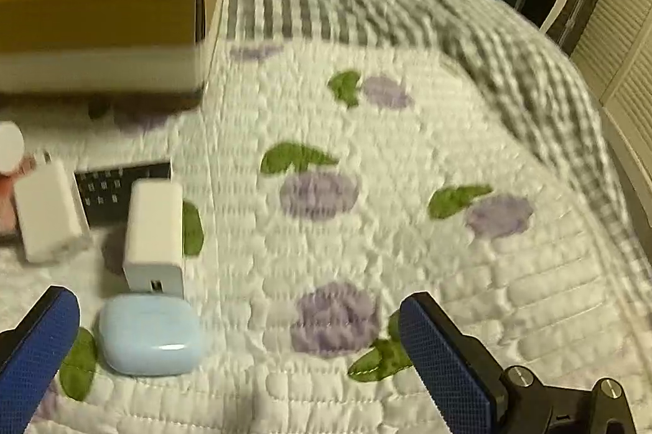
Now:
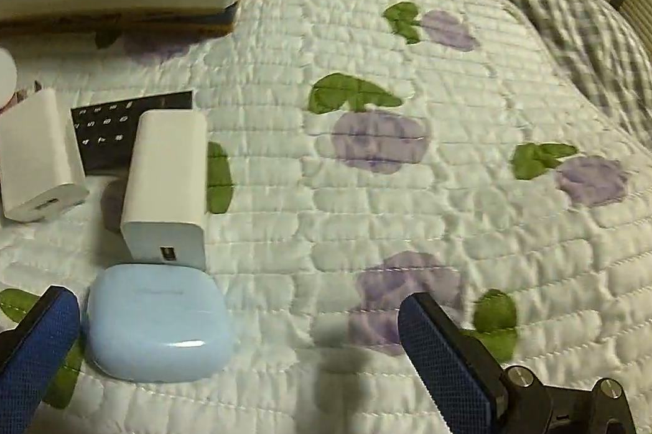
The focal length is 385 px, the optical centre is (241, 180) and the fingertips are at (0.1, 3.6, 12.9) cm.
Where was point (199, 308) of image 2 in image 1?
[181, 325]
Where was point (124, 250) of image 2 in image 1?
[123, 283]
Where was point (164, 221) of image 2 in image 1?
[153, 261]
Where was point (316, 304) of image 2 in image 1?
[266, 321]
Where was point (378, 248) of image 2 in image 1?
[313, 279]
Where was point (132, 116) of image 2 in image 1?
[124, 182]
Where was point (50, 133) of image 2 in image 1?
[62, 197]
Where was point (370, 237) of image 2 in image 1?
[307, 271]
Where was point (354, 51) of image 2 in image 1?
[301, 120]
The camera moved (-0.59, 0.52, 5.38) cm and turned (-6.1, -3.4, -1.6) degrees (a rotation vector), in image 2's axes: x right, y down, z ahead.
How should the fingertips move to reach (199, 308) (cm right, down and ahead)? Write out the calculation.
In image 1: (181, 325)
Lens distortion: too large to triangulate
Depth by eye ~ 12.1 cm
Right of the camera ~ -1.4 cm
Down from the camera ~ 4.2 cm
From the fingertips = (right, down, depth) - fingertips = (-1.4, 4.2, 12.1) - (0.1, 3.6, 12.9) = (-1.5, 0.6, -0.8) cm
If I closed now, would that point be between the fingertips? yes
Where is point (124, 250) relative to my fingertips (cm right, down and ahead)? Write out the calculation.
In image 1: (123, 283)
Lens distortion: too large to triangulate
Depth by eye ~ 15.4 cm
Right of the camera ~ -4.9 cm
Down from the camera ~ 2.9 cm
From the fingertips = (right, down, depth) - fingertips = (-4.9, 2.9, 15.4) - (0.1, 3.6, 12.9) = (-5.0, -0.7, 2.5) cm
If I closed now, would that point be between the fingertips? no
